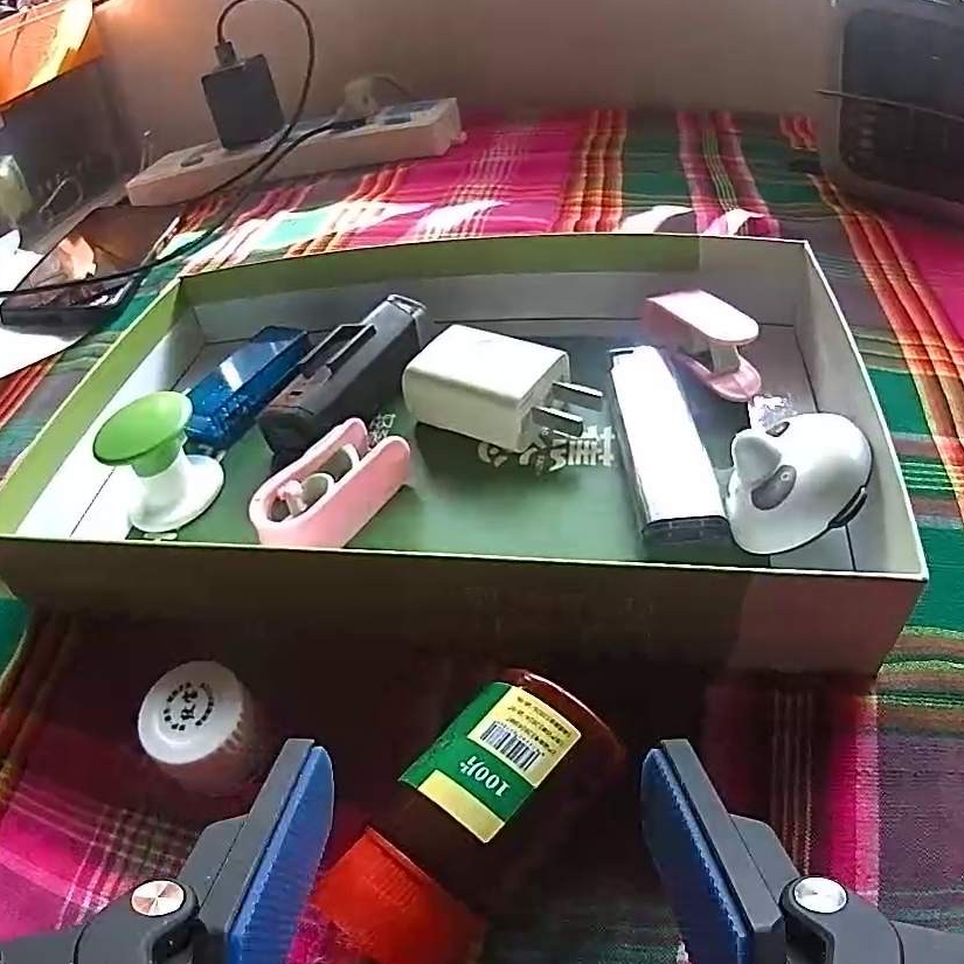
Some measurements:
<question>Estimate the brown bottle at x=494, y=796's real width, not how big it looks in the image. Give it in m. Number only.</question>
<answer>0.027</answer>
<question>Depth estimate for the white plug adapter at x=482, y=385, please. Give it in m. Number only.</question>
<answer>0.199</answer>
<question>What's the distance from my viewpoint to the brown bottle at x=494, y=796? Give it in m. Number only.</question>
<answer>0.114</answer>
